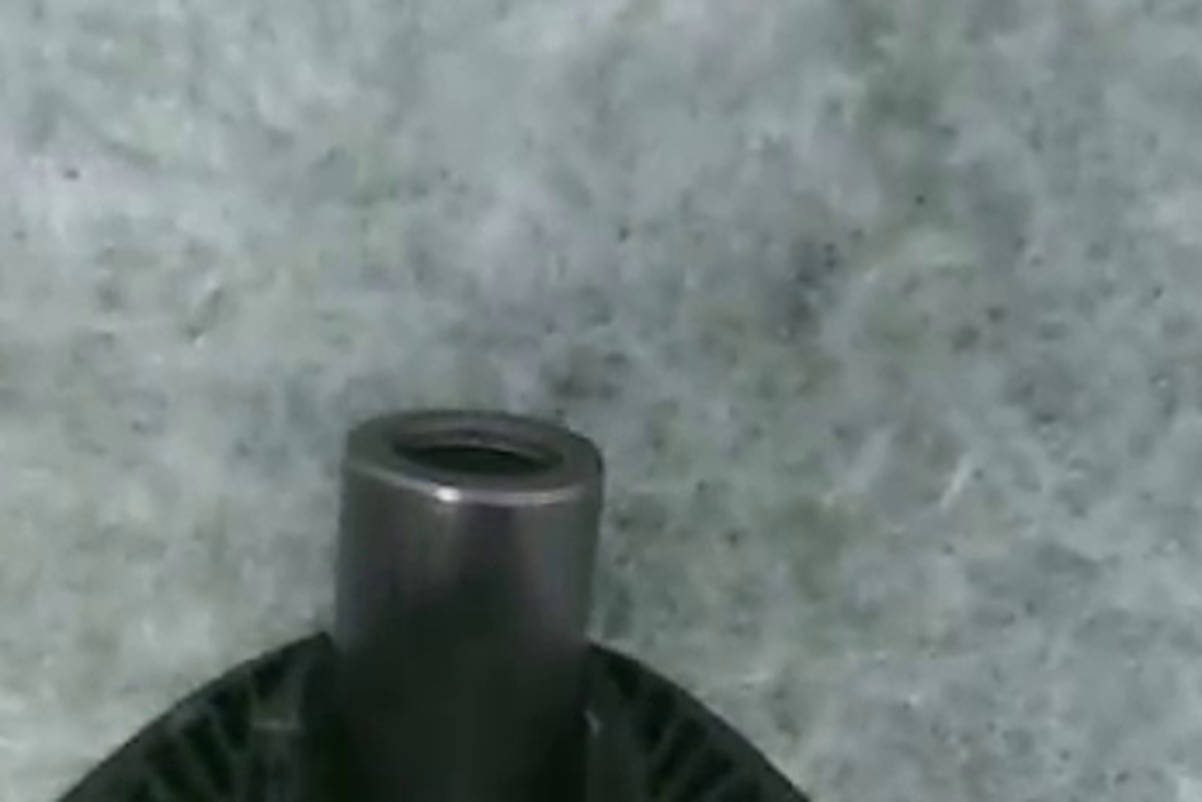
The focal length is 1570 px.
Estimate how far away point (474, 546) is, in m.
0.111
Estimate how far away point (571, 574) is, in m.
0.116
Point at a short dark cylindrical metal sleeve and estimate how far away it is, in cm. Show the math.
Location: (470, 508)
Edges: (334, 664), (580, 685)
Size in the image = sqrt((580 - 334)^2 + (685 - 664)^2) = 247 px
Real size: about 1.9 cm
Depth = focal length * real size / size in the image = 1570 * 1.9 / 247 = 12.1 cm
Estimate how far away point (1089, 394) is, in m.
0.135
